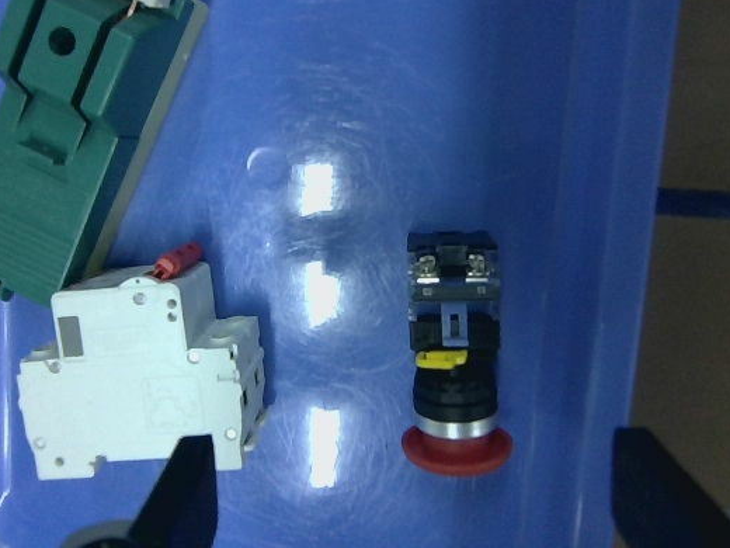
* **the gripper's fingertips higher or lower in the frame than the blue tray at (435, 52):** lower
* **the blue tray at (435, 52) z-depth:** 9.3 inches
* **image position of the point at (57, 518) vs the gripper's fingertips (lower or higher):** lower
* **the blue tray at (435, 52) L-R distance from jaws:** 0.6 inches right
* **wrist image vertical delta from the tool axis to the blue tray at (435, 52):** 4.2 inches up
